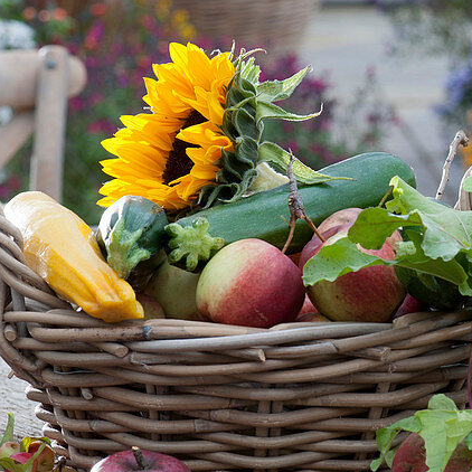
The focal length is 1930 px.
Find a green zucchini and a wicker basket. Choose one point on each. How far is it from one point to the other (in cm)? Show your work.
Green zucchini: pixel (276, 209), depth: about 131.9 cm
Wicker basket: pixel (228, 376), depth: about 120.4 cm
Offset in the image plane: about 11.2 cm
Depth offset = 131.9 - 120.4 = 11.5 cm
Distance = sqrt(offset in the image plane^2 + depth offset^2) = sqrt(11.2^2 + 11.5^2) = 16.1 cm
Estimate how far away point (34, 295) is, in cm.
123.1
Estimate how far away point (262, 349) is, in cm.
118.8
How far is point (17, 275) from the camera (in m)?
1.237
